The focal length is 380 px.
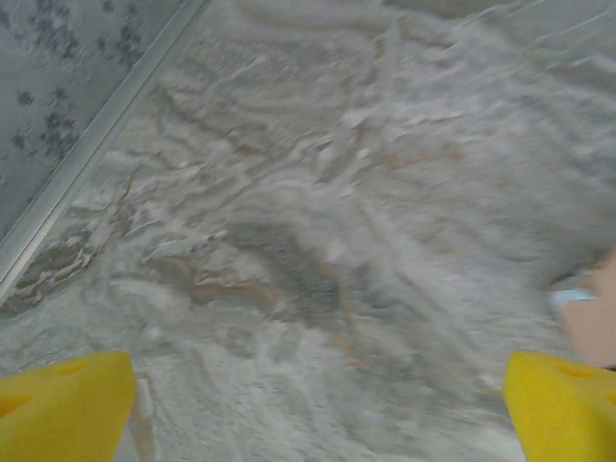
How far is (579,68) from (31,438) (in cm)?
37.5

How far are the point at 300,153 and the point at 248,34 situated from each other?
0.138m

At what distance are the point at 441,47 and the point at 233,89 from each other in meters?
0.172

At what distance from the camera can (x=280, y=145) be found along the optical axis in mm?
268

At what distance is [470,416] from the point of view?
0.618 ft

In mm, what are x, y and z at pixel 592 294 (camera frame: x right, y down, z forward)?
(156, 35, 209)

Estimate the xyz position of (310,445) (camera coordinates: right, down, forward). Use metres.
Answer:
(-0.001, 0.106, 0.186)

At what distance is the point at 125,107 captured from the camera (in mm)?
317

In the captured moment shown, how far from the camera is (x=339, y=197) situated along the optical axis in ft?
0.811

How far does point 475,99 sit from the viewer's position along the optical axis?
0.279 meters

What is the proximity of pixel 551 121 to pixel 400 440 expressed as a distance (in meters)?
0.237

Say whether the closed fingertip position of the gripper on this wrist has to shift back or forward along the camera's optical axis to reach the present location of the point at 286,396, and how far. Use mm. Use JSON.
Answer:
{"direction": "forward", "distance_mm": 103}

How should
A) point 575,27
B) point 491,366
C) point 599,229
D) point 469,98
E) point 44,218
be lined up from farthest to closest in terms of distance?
point 575,27 → point 469,98 → point 44,218 → point 599,229 → point 491,366

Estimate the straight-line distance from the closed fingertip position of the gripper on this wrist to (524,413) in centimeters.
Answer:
4.8

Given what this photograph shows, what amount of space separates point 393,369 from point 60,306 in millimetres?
197

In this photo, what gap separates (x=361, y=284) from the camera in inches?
8.70

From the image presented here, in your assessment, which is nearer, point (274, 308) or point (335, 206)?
point (274, 308)

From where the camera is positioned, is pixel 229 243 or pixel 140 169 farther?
pixel 140 169

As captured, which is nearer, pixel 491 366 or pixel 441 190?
pixel 491 366

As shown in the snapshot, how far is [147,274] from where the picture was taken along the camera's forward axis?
22.9 cm

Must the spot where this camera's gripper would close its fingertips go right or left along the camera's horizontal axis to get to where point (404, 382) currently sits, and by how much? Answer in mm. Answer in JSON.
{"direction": "right", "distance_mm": 47}

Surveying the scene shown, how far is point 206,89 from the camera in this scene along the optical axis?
0.296 meters

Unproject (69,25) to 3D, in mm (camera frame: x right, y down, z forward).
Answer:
(-197, -167, 303)

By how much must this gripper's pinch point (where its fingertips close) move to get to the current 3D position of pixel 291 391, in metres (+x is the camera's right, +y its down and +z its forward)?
(-0.013, 0.049, 0.104)

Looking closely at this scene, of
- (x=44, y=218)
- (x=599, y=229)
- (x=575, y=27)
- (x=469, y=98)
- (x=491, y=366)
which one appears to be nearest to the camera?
(x=491, y=366)

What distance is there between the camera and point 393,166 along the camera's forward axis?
0.841 ft

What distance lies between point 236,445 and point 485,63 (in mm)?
316
